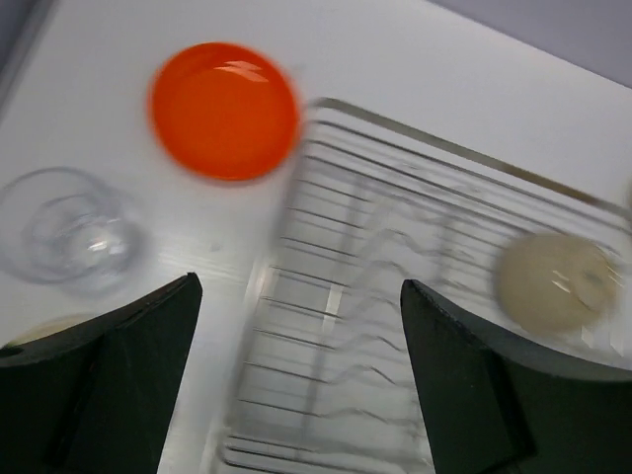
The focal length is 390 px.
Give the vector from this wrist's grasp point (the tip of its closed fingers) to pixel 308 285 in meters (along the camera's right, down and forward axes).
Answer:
(0.000, 0.029, 0.243)

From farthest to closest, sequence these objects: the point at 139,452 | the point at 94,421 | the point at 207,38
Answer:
the point at 207,38 > the point at 139,452 > the point at 94,421

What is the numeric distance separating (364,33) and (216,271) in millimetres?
338

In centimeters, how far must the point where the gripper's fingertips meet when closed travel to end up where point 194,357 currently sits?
24.6

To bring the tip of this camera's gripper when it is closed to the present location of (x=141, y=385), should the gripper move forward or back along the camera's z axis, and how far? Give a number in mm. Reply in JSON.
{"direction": "back", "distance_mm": 48}

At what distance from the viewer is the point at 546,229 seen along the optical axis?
18.77 inches

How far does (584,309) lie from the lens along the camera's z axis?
0.360 metres

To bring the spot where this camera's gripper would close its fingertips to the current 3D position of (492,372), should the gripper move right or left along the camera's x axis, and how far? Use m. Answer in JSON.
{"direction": "right", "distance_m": 0.040}

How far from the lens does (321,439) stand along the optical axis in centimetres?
36.6

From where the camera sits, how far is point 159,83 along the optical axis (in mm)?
380

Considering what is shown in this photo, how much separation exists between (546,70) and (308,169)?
385 millimetres

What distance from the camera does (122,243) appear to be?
358 millimetres

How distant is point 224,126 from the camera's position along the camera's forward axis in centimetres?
39.7

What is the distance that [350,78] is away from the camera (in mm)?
452

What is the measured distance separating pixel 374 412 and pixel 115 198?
12.85 inches

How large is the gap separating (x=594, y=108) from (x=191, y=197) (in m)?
0.563

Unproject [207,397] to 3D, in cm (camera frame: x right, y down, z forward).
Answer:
(-9.7, 14.3, 34.9)

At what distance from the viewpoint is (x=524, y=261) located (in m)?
0.405

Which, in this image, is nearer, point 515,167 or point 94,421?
point 94,421

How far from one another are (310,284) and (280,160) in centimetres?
13.0

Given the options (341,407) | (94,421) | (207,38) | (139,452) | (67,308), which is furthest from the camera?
(207,38)

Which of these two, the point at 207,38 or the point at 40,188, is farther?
the point at 207,38

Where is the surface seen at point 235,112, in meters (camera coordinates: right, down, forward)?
(-0.082, -0.133, 0.402)

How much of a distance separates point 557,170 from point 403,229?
0.246 metres

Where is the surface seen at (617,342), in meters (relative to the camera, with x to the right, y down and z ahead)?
(0.374, 0.126, 0.471)

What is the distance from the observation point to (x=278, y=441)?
1.168 ft

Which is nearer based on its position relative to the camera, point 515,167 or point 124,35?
point 124,35
